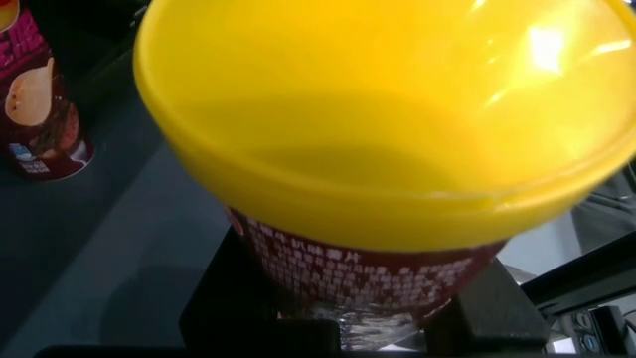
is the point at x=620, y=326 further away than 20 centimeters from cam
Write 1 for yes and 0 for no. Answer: 1
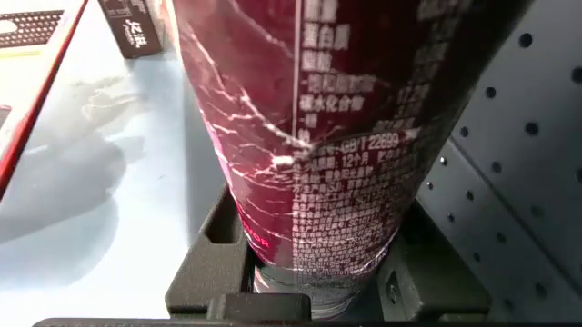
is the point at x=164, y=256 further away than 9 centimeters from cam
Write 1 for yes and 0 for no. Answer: 1
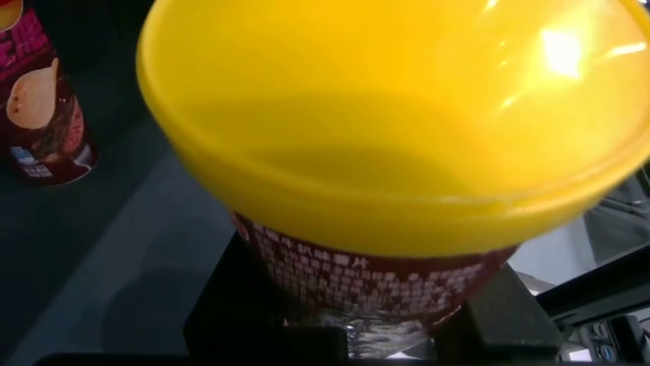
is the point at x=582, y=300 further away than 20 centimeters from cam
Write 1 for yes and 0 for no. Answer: 1
